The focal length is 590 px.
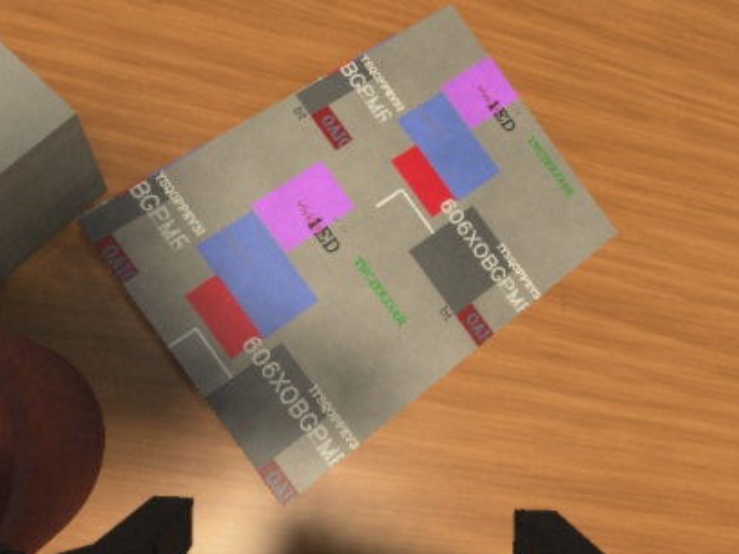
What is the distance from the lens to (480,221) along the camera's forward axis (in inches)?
9.16

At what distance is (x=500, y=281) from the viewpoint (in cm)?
22.9

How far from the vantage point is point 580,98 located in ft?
0.903

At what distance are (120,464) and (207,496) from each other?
31mm

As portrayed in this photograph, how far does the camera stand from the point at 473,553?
0.707 feet

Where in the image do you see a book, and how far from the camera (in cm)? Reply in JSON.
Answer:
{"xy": [350, 245], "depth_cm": 21.5}

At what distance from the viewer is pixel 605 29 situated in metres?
0.288

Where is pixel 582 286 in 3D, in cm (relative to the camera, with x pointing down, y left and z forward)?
(0.5, -8.9, 25.4)

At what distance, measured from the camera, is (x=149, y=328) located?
0.201m

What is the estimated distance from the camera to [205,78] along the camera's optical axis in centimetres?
22.7

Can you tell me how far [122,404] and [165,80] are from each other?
0.397 feet

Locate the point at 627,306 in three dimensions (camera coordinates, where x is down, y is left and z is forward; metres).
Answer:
(0.013, -0.110, 0.258)

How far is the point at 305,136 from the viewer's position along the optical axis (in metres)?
0.220
